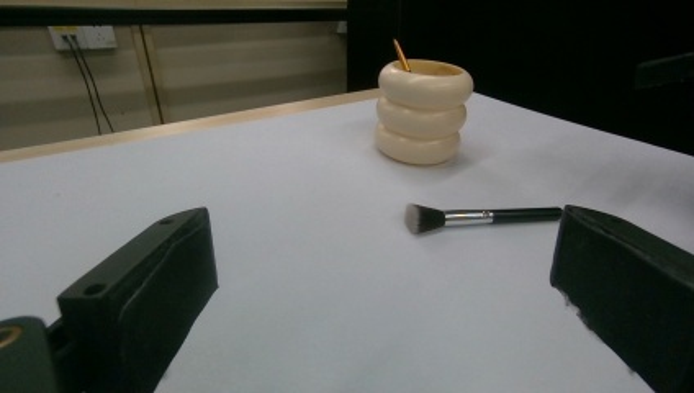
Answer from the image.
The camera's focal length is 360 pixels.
Question: Could you estimate how far pixel [446, 30] is from the camera (metres)? A rough figure will do. Leave out the unit.
Answer: 1.21

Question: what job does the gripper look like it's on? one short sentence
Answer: It looks like it's about to pick up the makeup brush, possibly to put it in the holder.

Question: What's the depth to pixel [406, 361] (metres)? A rough figure will do. Leave out the unit.
Answer: 0.19

Question: Depth of the brush at [482, 216] from the viewer (metres)? A rough figure will do. Leave out the unit.
Answer: 0.30

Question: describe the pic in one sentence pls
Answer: An open gripper faces a white tabletop with a black-handled makeup brush lying near a cream ringed cup that has a thin orange stick poking out.

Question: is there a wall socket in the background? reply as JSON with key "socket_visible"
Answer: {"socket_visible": true}

Question: Is pixel [274, 143] nearer the camera than pixel [648, 316] is? (Y/N)
Answer: N.

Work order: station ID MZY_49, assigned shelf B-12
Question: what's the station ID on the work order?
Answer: MZY_49

